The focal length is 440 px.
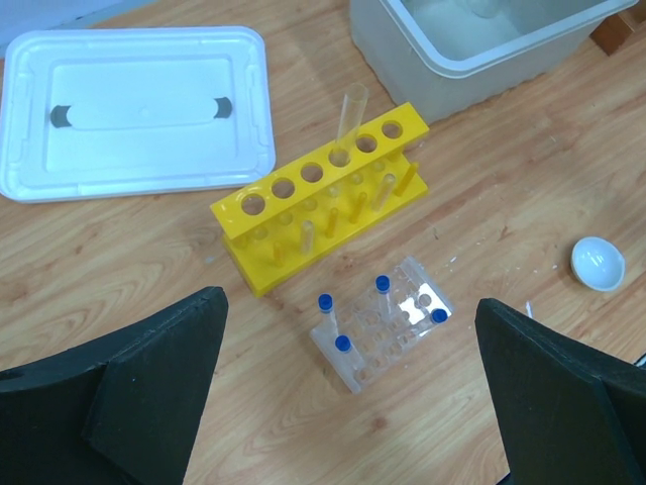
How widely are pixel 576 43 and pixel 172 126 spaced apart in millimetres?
489

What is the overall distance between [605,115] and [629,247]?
0.626 feet

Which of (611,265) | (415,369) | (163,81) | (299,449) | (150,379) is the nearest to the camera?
(150,379)

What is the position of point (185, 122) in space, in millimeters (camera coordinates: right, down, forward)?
(-162, -141, 525)

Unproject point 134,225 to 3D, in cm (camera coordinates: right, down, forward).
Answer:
(-20.4, -1.8, 48.5)

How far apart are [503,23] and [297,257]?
456 mm

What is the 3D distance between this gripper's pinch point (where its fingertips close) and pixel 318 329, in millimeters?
284

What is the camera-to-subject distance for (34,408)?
0.064m

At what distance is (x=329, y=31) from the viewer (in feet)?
1.920

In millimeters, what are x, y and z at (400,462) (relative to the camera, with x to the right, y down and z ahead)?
(77, 219, 425)

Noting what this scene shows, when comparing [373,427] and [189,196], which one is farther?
[189,196]

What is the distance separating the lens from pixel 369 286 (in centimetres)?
48.0

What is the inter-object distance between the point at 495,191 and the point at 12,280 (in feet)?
1.778

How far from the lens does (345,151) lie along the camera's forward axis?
420mm

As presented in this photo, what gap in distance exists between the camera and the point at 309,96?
55.1 centimetres

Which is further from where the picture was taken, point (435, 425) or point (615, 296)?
point (615, 296)

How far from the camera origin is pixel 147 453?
3.85 inches

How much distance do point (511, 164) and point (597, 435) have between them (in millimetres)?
523

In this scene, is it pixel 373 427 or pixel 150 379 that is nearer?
pixel 150 379

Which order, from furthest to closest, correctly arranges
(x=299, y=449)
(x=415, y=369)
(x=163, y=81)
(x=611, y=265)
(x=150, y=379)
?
(x=163, y=81) → (x=611, y=265) → (x=415, y=369) → (x=299, y=449) → (x=150, y=379)

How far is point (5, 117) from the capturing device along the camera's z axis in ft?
1.651

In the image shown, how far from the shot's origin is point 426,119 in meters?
0.528

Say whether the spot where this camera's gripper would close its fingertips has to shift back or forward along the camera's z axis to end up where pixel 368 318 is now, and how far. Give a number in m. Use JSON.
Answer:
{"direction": "forward", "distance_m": 0.302}

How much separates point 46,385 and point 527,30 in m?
0.712

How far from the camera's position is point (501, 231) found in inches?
20.06

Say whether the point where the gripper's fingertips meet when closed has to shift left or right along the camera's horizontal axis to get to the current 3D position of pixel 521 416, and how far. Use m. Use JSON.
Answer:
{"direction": "right", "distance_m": 0.041}

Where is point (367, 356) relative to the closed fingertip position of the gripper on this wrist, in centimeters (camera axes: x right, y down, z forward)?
(3.7, 9.4, 28.6)
